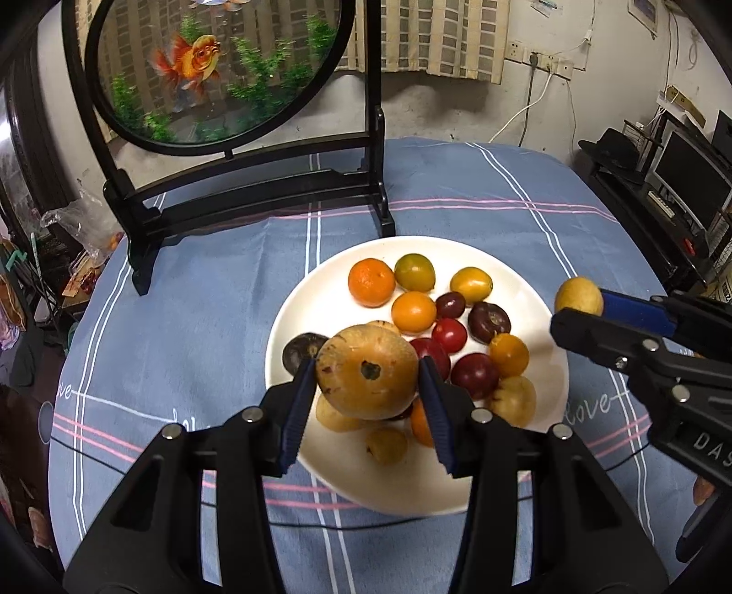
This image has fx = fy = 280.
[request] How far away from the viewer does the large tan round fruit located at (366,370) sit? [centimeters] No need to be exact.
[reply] 11 centimeters
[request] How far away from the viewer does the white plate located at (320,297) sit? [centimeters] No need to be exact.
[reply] 26 centimeters
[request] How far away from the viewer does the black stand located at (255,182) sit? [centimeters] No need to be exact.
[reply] 32 centimeters
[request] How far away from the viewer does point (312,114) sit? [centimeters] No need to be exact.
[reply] 81 centimeters
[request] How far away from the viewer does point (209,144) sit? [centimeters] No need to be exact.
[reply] 25 centimeters
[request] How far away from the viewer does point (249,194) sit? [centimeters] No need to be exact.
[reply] 32 centimeters
